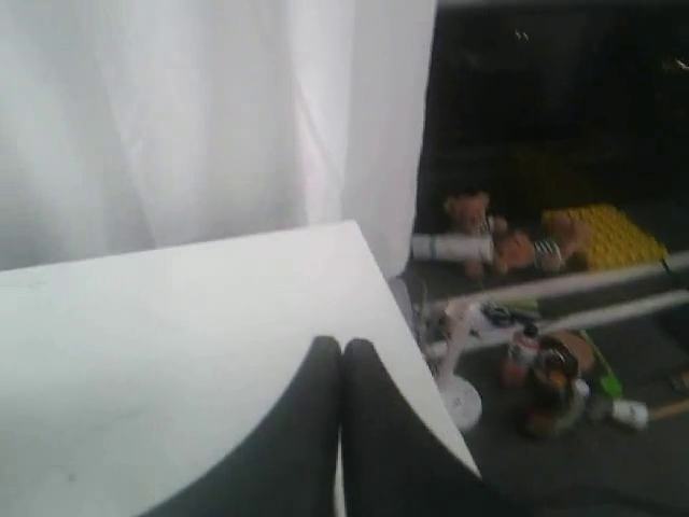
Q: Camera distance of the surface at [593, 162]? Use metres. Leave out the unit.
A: 1.99
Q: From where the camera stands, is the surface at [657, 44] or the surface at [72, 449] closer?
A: surface at [72, 449]
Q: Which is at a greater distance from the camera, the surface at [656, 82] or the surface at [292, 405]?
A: surface at [656, 82]
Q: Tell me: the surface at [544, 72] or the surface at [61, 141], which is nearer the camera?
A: surface at [61, 141]
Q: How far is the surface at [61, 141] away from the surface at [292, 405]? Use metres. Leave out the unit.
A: 0.71
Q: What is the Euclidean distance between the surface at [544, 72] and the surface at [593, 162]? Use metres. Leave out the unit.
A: 0.42
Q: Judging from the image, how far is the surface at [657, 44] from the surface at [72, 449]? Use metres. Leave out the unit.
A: 2.03
